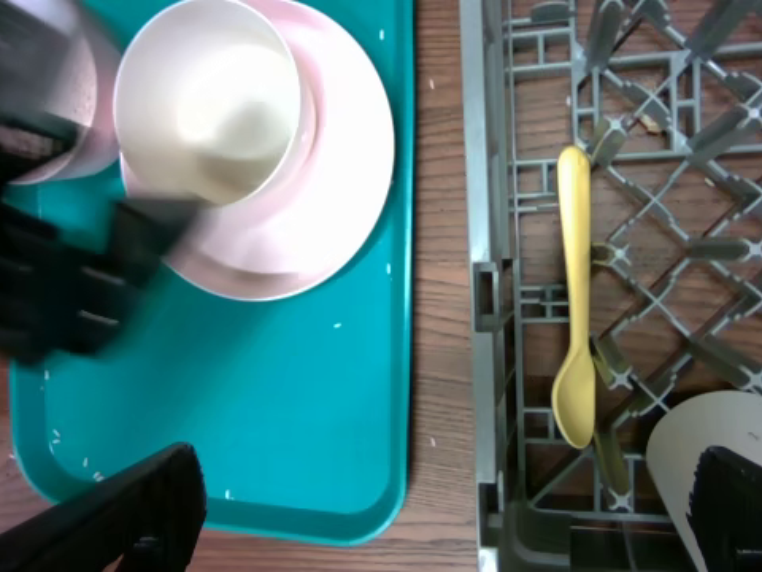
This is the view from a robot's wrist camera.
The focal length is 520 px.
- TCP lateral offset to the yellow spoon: 6.5 centimetres right
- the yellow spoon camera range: 26.2 centimetres
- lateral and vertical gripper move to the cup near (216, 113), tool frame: 15.4 centimetres left, 3.3 centimetres up
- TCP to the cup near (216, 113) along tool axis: 28.2 centimetres
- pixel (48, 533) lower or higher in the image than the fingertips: lower
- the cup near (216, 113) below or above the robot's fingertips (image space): above
